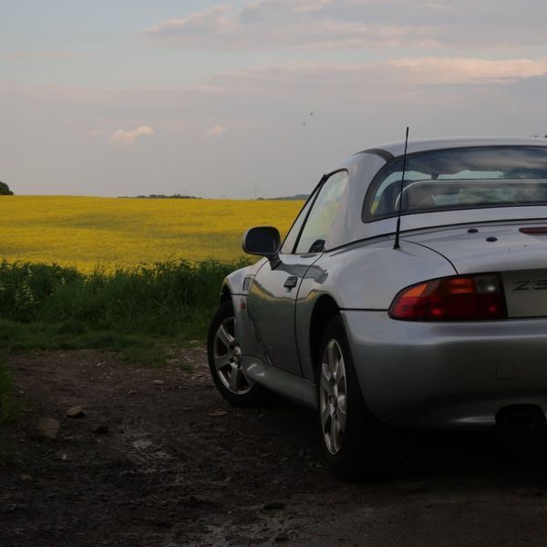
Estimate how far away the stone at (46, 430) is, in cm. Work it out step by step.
Endpoints: (35, 428), (59, 428)
Actual span: about 13.1 cm
Span in the image = 59 - 35 = 24 px
Focal length: about 1110 px
Depth = focal length * actual span / span in the image = 1110 * 13.1 / 24 = 605.9 cm
